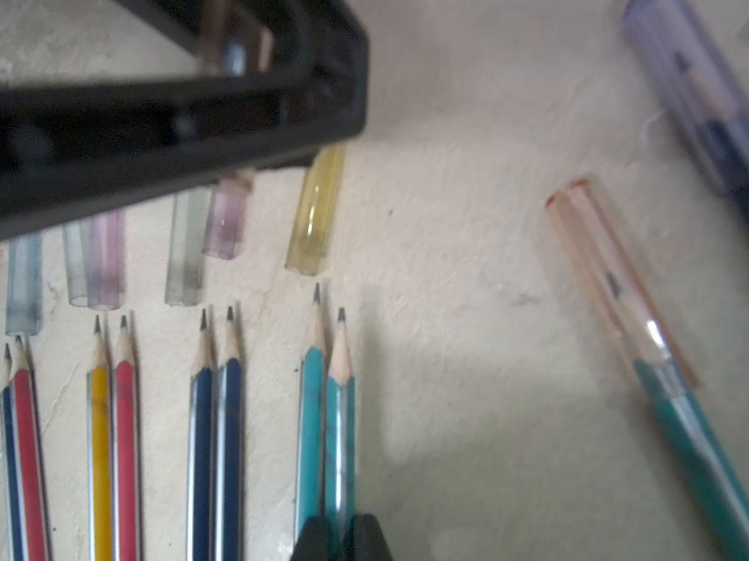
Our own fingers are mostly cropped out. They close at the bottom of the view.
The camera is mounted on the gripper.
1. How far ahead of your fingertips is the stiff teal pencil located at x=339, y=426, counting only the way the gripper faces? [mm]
19 mm
